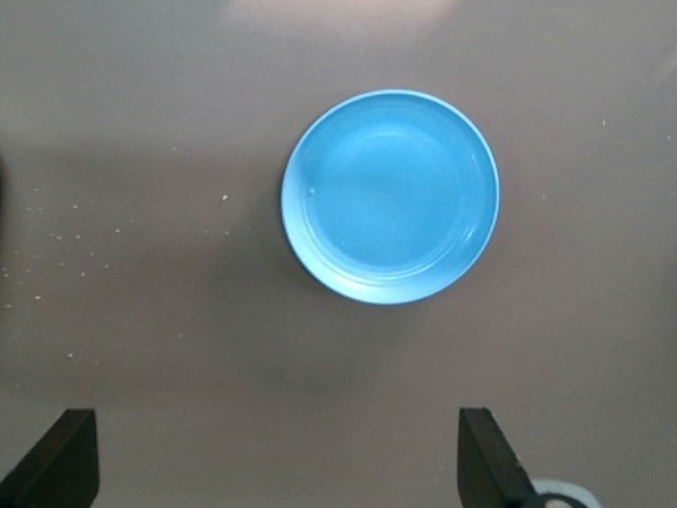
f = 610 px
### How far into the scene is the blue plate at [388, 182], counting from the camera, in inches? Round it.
Around 22 inches.

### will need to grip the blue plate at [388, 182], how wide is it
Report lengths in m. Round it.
Around 0.20 meters.

